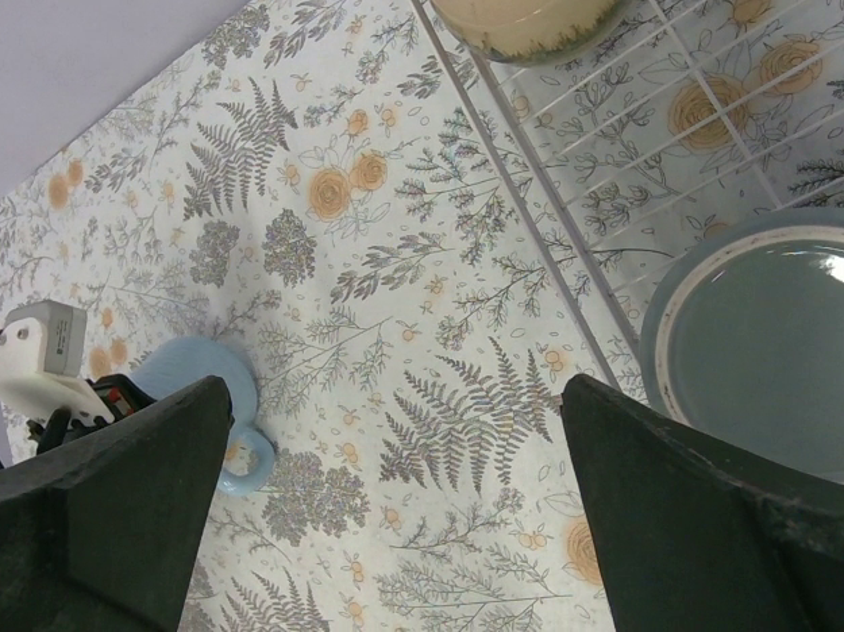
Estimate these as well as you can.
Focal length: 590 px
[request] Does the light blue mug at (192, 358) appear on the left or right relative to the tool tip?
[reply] left
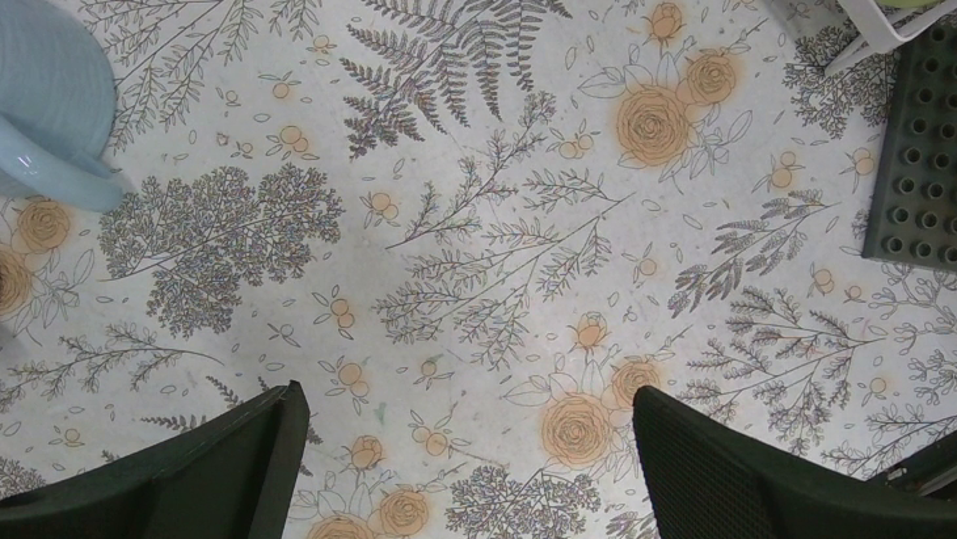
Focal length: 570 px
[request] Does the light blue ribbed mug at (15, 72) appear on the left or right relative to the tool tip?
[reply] left
